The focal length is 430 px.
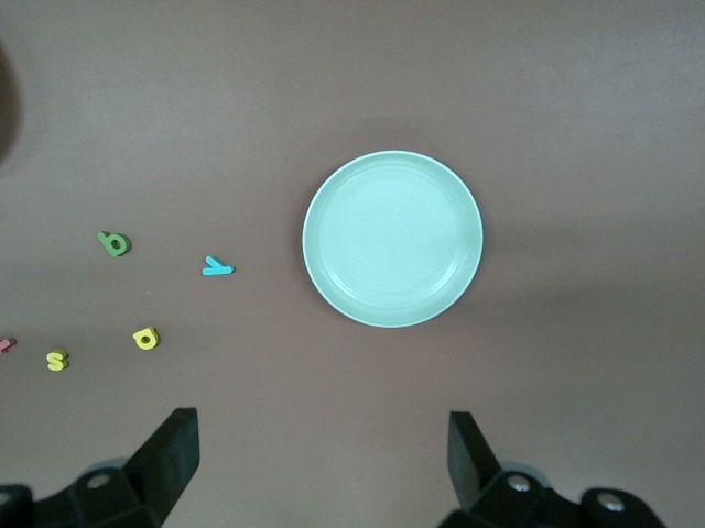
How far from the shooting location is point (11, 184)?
0.479 m

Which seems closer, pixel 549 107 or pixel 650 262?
pixel 549 107

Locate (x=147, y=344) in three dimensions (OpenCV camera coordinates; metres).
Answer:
(-0.254, 0.097, 0.518)

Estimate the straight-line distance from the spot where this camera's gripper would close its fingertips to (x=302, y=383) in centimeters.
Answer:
39.0

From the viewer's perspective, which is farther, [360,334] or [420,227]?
[360,334]

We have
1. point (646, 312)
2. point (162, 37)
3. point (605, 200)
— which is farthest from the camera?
point (646, 312)

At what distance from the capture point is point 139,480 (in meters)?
0.113

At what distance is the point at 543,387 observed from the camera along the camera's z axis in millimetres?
540

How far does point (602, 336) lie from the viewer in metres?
0.523

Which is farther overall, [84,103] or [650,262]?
[650,262]

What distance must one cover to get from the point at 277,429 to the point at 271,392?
5.5 cm

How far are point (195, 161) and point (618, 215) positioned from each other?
48.5 cm

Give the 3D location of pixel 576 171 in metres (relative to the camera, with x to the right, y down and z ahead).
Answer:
(0.249, -0.107, 0.476)

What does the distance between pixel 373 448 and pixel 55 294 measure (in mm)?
442

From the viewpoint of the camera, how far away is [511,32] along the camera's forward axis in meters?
0.442

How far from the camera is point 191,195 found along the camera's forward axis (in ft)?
1.580

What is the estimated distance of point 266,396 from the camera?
21.39 inches

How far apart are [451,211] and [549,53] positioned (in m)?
0.194

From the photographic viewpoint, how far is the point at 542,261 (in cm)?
50.0

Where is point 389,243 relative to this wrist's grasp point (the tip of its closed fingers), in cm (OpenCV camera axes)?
(5.0, -8.5, 32.7)

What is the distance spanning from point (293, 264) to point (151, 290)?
6.89 inches

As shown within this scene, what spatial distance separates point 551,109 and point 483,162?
0.297ft

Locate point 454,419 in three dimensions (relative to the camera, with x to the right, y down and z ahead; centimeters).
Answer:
(3.4, 5.2, 14.4)

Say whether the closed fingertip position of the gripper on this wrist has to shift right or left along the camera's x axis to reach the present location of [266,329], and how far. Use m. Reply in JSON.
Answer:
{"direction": "left", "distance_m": 0.098}

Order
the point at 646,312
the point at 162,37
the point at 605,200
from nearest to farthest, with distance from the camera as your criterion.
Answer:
the point at 162,37
the point at 605,200
the point at 646,312

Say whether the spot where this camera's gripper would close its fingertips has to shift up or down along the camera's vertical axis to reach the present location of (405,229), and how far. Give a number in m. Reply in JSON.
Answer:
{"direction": "up", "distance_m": 0.101}

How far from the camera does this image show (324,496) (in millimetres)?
581
